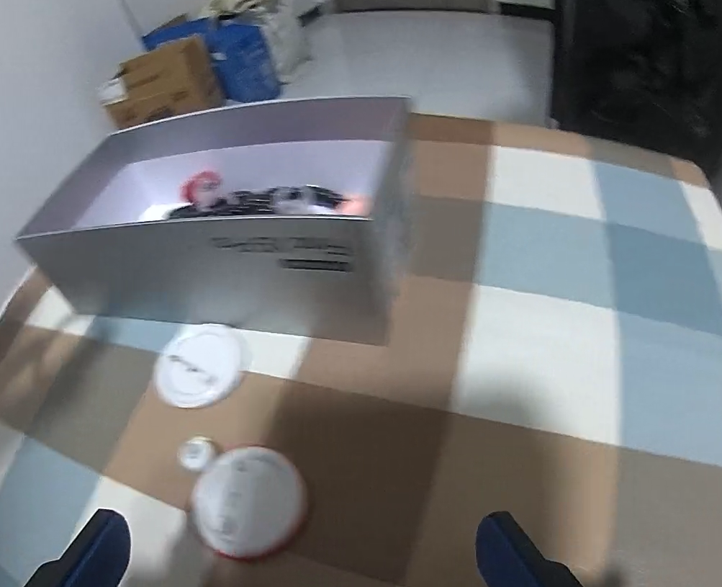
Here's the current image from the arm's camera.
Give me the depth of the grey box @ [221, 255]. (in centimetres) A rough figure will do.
15 centimetres

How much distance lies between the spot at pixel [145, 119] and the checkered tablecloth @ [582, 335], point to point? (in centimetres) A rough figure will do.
115 centimetres

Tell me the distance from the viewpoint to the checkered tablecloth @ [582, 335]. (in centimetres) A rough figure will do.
16 centimetres

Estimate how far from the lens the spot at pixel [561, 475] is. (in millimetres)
128 millimetres

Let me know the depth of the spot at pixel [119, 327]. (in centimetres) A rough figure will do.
20 centimetres

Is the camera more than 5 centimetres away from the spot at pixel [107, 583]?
yes

